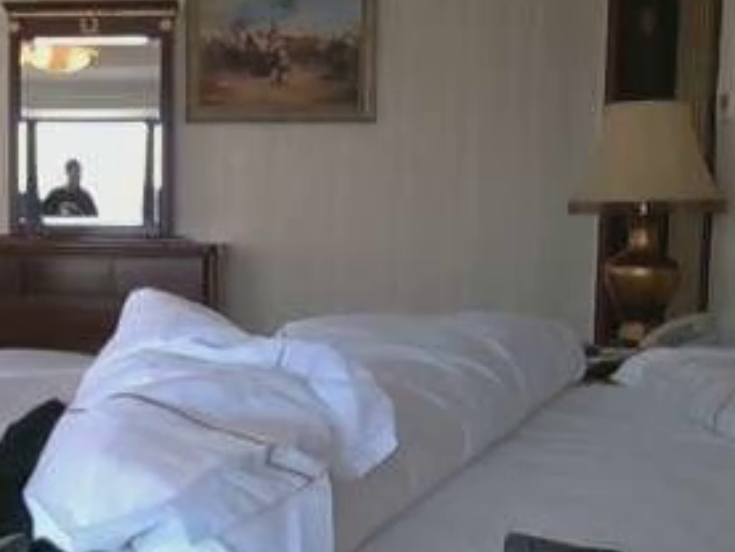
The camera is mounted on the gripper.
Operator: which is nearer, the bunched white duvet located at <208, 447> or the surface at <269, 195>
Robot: The bunched white duvet located at <208, 447> is the nearer one.
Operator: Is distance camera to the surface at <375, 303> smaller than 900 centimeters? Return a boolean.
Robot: True
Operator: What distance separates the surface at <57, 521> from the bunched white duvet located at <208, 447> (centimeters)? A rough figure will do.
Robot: It comes to 17 centimeters.
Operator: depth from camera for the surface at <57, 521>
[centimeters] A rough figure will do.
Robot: It's about 97 centimeters away.
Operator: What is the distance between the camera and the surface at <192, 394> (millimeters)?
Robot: Close to 1084 millimeters.
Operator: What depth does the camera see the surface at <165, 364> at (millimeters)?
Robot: The surface at <165, 364> sits about 1147 millimeters away.
